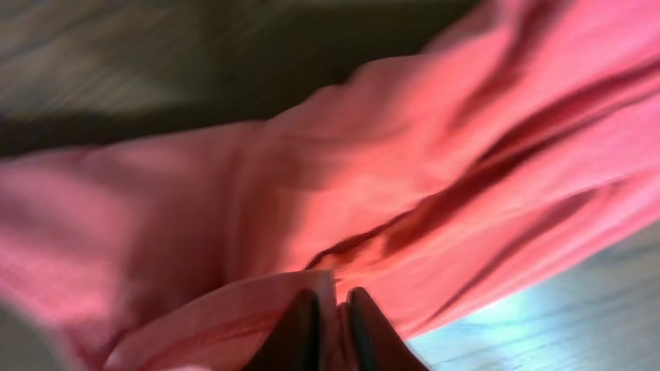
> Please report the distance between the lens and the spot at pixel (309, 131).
approx. 0.149 metres
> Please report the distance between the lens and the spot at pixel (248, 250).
approx. 0.170 metres
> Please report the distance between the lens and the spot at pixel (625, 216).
approx. 0.186 metres
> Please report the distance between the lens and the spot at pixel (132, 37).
approx. 0.152 metres
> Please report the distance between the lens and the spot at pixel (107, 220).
approx. 0.170 metres
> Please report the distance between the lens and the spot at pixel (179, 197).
approx. 0.170 metres
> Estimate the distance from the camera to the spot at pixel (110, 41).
approx. 0.152 metres
